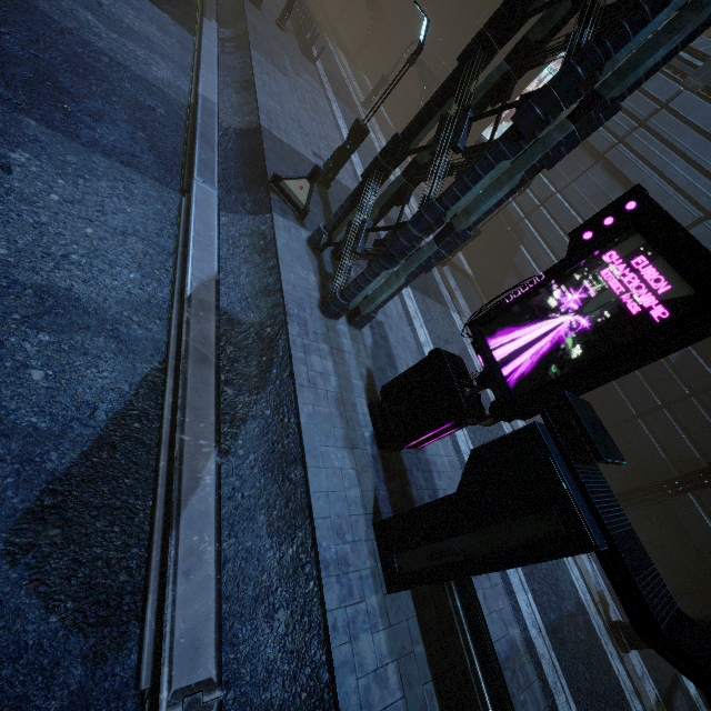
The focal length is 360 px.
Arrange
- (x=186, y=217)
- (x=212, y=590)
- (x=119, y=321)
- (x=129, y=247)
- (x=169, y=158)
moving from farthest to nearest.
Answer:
(x=169, y=158) → (x=186, y=217) → (x=129, y=247) → (x=119, y=321) → (x=212, y=590)

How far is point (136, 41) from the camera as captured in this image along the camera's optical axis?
477 inches

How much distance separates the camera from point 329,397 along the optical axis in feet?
24.6

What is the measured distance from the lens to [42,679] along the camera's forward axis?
12.5 feet

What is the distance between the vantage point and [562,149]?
6.36 m

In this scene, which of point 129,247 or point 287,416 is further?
point 129,247

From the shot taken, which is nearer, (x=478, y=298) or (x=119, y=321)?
(x=119, y=321)

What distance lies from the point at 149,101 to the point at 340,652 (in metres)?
14.5

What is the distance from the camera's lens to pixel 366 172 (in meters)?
8.83

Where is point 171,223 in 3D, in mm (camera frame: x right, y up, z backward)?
(-4477, 3206, -8656)

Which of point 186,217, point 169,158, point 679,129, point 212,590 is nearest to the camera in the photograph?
point 212,590

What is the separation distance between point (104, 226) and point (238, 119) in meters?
8.53

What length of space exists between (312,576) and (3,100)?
11014 mm

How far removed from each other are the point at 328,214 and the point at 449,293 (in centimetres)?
733

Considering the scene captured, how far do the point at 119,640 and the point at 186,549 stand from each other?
46.7 inches

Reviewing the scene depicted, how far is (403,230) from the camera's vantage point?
23.9 ft

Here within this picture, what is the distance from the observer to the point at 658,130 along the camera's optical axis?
16391 mm

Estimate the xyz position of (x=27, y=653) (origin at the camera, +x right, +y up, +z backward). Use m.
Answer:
(-3.53, -3.20, -3.82)

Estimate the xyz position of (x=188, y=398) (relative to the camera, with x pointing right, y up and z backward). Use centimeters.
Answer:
(-272, -70, -578)

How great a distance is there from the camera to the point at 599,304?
5.32 meters

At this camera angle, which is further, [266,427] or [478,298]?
[478,298]

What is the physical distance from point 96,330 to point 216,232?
11.8 feet

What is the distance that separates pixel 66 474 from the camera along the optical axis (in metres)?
4.82
